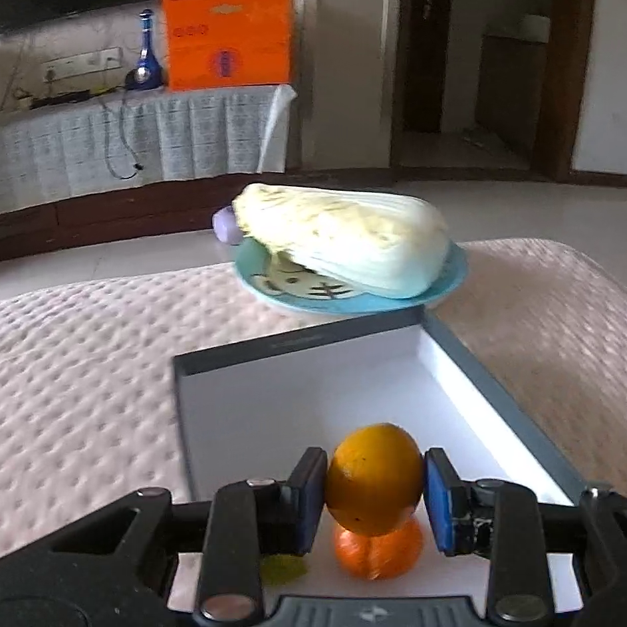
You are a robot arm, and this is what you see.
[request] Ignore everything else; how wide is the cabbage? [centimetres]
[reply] 7.5
